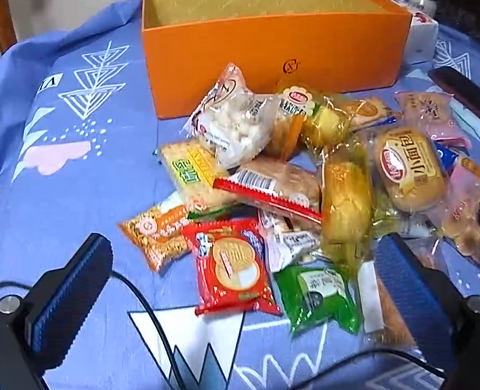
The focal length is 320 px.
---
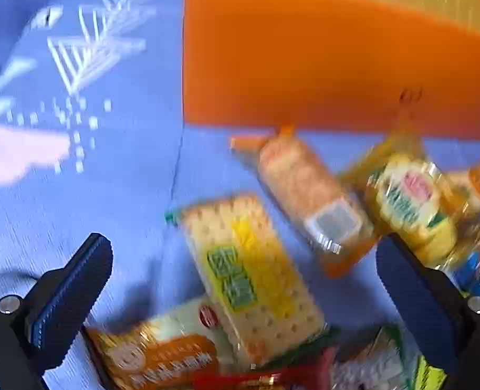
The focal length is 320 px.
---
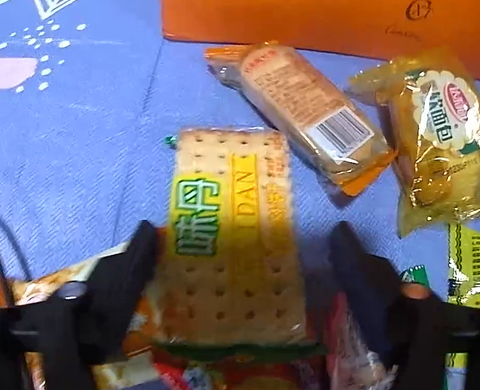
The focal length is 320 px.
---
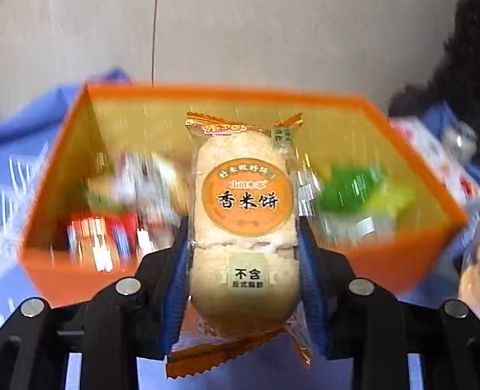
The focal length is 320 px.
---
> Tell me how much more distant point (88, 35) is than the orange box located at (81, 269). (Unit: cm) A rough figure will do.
22 centimeters.
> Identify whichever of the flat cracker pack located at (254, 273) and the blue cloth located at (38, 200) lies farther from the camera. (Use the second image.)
The blue cloth.
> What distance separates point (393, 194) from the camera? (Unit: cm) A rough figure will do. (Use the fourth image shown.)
28 centimeters.
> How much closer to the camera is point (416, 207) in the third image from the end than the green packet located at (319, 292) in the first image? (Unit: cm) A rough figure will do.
4 centimeters.
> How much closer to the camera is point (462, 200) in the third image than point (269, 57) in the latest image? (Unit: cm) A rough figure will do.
32 centimeters.
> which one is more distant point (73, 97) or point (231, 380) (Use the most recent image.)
Point (73, 97).
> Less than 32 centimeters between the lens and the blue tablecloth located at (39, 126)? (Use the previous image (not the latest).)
Yes.
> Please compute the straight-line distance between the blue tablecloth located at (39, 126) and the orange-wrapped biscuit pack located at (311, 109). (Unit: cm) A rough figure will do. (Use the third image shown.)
14 centimeters.
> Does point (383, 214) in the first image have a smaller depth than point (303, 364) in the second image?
No.
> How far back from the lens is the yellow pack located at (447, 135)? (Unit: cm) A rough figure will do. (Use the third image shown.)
13 centimeters.
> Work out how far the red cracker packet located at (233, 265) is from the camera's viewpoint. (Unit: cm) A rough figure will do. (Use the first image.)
23 centimeters.
